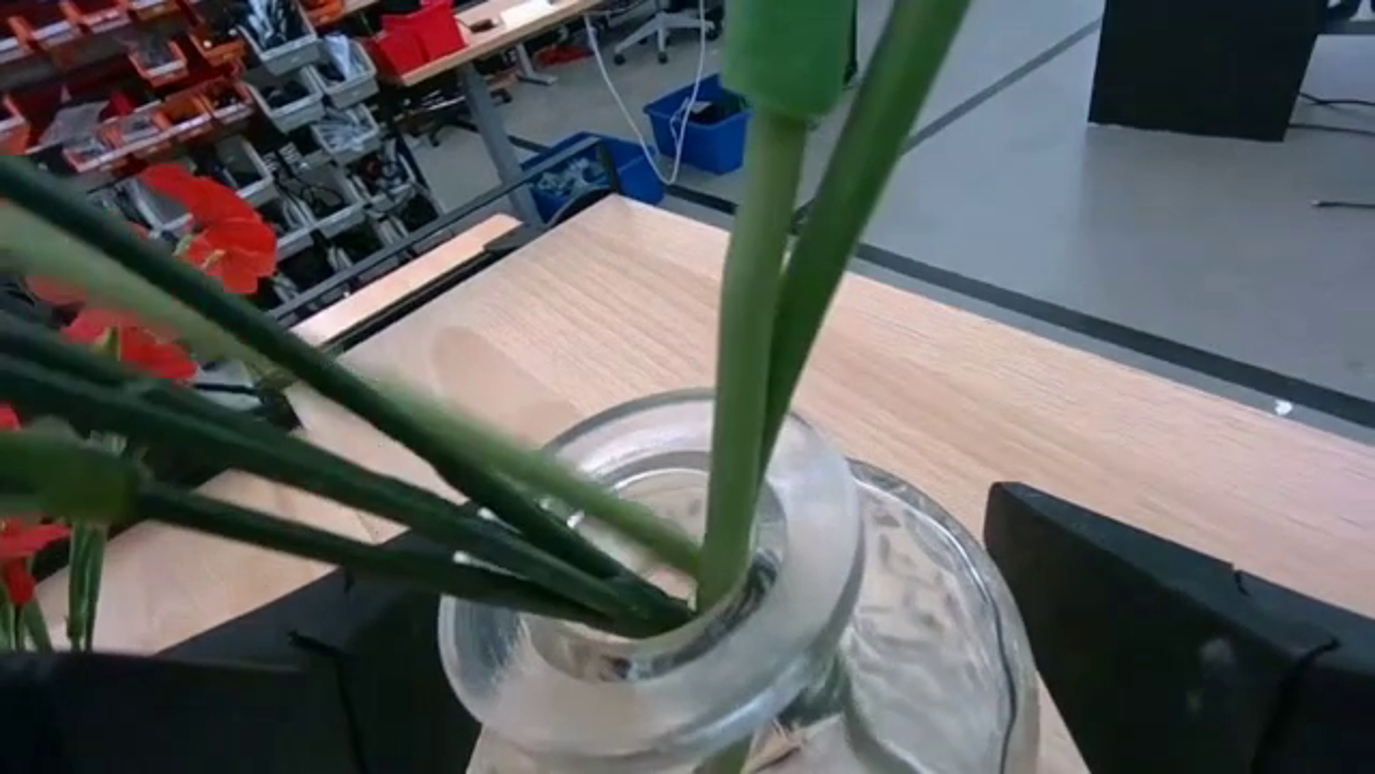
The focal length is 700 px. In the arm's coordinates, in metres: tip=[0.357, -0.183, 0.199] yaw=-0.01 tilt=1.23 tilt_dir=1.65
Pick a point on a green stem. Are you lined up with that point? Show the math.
Green stem: at (795, 314)
Spot straight below the gripper: below the picture
Offset right in the picture: about 0.011 m
Offset up in the picture: about -0.011 m (measured in the arm's xy plane; from this camera angle, the point appears above the landing spot)
Picture right, in the arm's axes = (cos(yaw), sin(yaw)) = (cos(-0.01), sin(-0.01)) = (1.000, -0.010)
Picture up, in the arm's axes = (-sin(yaw), cos(yaw)) = (0.010, 1.000)
Move = offset right * picture right + offset up * picture up = 0.011 * (1.000, -0.010) + (-0.011) * (0.010, 1.000) = (0.011, -0.011) m
Target = tip + move = (0.357, -0.183) + (0.011, -0.011) = (0.368, -0.194) m
Distance to move = sqrt(0.011^2 + (-0.011)^2) = 0.016 m
Lined up (within 0.02 m)? 0.016 < 0.02, so yes
